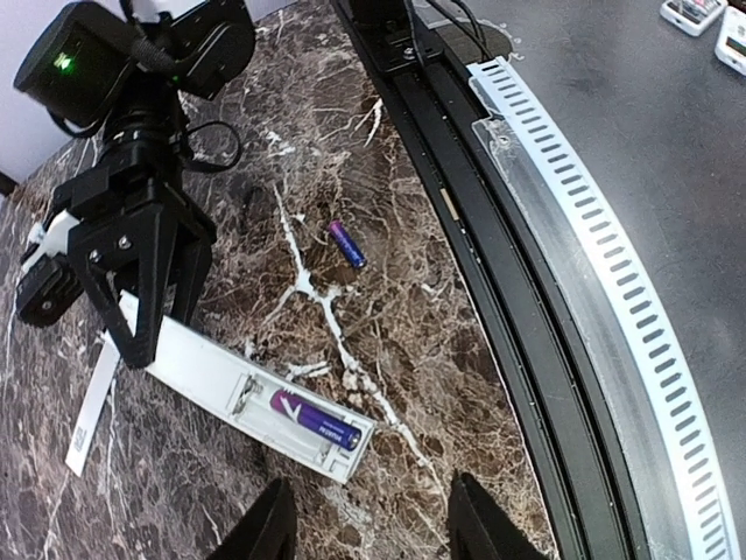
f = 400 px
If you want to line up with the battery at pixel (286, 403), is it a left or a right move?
left
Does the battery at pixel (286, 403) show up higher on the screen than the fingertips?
yes
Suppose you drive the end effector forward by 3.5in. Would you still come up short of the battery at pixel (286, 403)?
no
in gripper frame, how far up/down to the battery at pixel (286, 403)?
1.0in down
